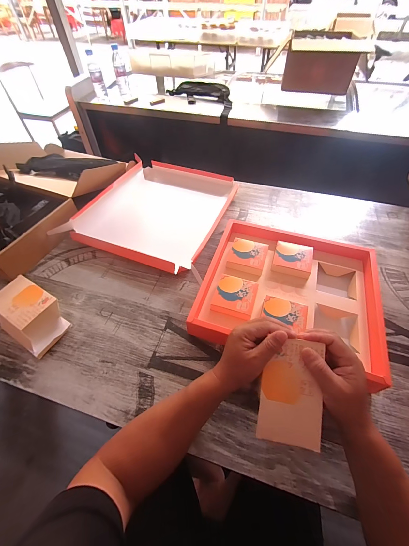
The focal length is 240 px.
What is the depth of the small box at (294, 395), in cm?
33.6
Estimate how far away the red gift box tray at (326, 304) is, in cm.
53.6
